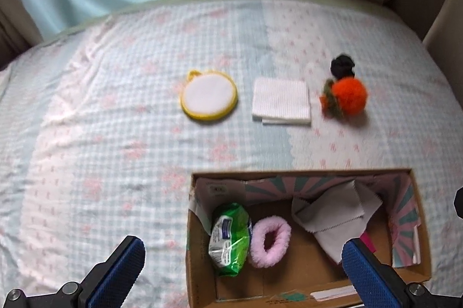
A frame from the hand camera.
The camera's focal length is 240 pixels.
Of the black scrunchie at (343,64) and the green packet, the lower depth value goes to the green packet.
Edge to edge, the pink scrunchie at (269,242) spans 5.1 cm.
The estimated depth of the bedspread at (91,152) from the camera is 40.1 cm.
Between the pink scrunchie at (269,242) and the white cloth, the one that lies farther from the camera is the white cloth.
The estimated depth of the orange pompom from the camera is 38.2 cm.
